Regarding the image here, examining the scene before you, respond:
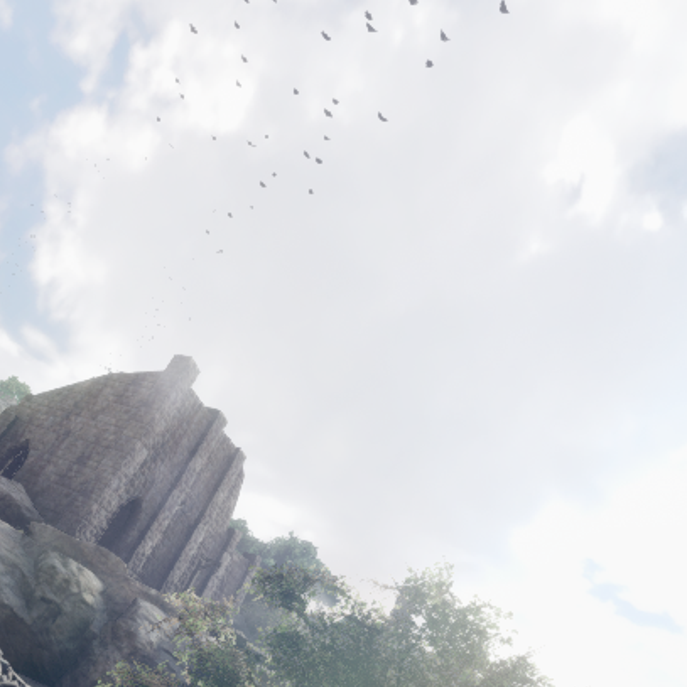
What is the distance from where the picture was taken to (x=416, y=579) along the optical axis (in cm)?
878

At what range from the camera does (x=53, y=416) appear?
30.2 metres

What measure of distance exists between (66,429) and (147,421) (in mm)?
5535

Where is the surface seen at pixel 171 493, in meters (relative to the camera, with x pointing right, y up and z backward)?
(-10.49, -9.16, -30.49)

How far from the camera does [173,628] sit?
63.0ft

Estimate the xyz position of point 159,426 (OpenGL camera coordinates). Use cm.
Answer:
(-1048, -476, -2889)

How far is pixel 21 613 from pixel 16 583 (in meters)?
1.37

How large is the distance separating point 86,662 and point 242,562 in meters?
24.2

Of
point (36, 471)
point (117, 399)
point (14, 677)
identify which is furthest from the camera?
point (117, 399)

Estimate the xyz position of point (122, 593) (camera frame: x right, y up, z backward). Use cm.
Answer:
(-921, -1041, -2014)

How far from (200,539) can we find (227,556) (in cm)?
457

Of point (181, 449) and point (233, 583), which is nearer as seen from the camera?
point (181, 449)

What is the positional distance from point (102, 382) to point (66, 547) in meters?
13.1

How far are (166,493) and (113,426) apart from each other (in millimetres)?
5285

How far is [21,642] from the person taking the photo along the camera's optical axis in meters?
16.6

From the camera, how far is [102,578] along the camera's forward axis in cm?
2037

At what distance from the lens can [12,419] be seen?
30.1 metres

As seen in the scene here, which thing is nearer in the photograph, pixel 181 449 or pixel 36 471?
pixel 36 471

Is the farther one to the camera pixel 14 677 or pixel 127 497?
pixel 127 497

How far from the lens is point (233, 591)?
39683 millimetres

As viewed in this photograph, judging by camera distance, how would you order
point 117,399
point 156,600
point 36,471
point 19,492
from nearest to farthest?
point 156,600
point 19,492
point 36,471
point 117,399

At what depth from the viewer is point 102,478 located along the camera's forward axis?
84.9 feet

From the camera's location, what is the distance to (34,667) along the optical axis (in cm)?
1677
